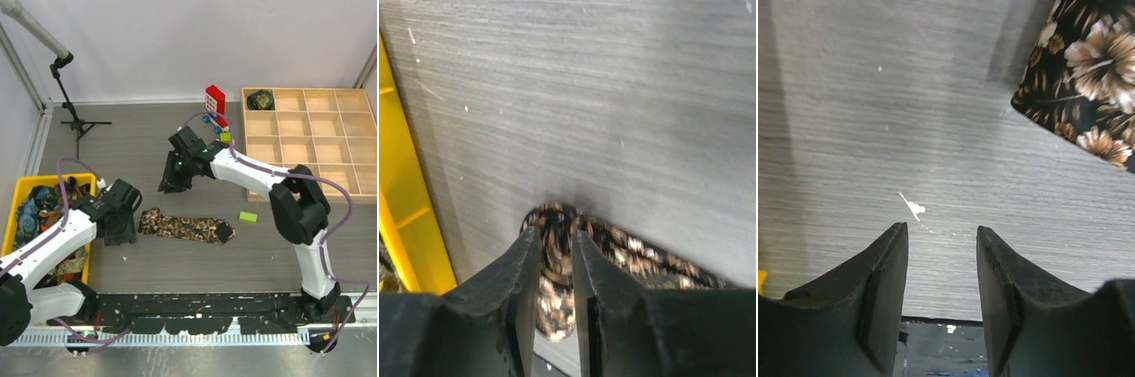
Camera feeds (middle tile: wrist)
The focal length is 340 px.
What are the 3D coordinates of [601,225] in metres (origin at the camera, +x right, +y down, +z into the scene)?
(0.023, 0.025, 0.227)

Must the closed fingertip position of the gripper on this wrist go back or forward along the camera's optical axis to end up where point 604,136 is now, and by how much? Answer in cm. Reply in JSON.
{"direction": "forward", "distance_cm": 4.7}

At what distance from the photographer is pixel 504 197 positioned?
11.03 inches

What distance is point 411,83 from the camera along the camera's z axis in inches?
10.91

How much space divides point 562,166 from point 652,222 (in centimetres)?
6.9

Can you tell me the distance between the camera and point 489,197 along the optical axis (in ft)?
0.959

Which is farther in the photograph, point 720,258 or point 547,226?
point 547,226

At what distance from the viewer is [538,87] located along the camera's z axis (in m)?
0.206

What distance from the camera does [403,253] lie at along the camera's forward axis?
323 millimetres

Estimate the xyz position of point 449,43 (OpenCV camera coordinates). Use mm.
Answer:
(-81, -100, 231)

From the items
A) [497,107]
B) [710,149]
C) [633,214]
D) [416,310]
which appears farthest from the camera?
[497,107]

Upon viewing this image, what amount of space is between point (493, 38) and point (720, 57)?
13.2cm

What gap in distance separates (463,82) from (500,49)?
4.8cm

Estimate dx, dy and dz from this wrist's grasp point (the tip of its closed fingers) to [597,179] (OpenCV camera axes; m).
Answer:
(0.025, -0.026, 0.066)

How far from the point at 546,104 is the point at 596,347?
0.572ft

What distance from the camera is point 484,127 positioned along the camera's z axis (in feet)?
0.828

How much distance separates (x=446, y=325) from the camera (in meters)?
0.038

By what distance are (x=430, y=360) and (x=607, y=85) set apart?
16.7 cm

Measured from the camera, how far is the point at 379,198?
0.287 meters

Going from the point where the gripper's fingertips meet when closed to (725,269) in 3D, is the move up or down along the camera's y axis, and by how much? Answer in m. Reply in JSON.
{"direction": "down", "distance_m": 0.026}

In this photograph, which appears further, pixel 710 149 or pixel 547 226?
pixel 547 226

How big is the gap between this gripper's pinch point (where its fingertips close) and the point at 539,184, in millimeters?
103

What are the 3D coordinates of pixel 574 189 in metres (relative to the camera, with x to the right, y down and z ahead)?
(0.005, 0.000, 0.230)

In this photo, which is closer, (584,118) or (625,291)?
(625,291)

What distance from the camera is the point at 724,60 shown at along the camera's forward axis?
144mm

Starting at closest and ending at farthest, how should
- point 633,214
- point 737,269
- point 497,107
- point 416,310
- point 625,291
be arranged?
point 416,310, point 625,291, point 737,269, point 633,214, point 497,107

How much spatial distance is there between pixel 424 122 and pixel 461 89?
6.6cm
